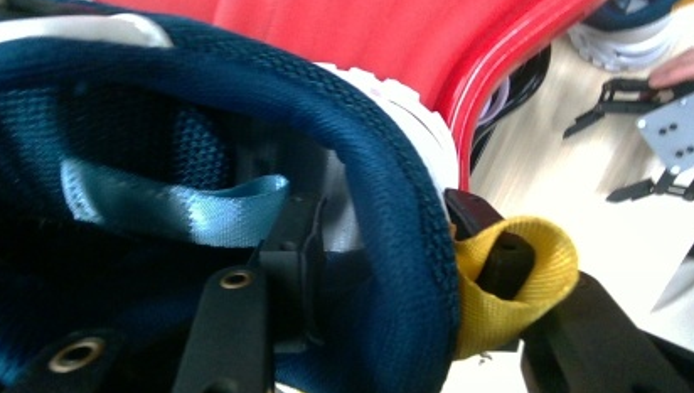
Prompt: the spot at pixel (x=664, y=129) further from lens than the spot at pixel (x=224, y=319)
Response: yes

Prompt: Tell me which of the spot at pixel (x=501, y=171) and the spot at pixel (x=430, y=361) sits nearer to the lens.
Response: the spot at pixel (x=430, y=361)

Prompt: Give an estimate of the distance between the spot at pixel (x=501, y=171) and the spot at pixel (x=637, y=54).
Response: ~7.2 in

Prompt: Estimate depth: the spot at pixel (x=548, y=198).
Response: ~16.7 in

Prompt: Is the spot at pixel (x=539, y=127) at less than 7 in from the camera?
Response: no

